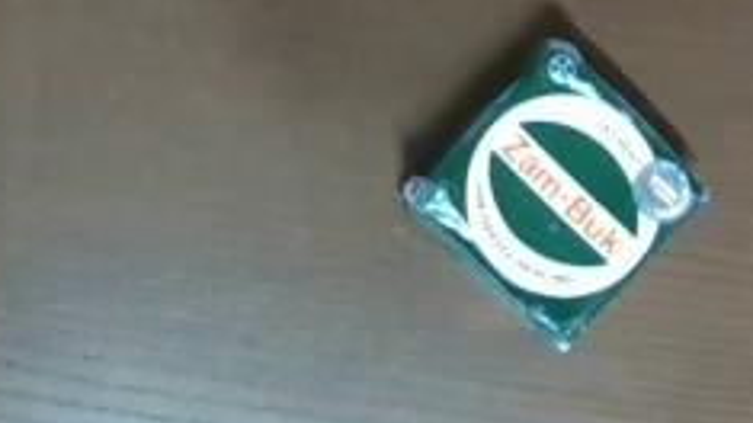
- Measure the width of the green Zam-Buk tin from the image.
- roughly 6.2 cm
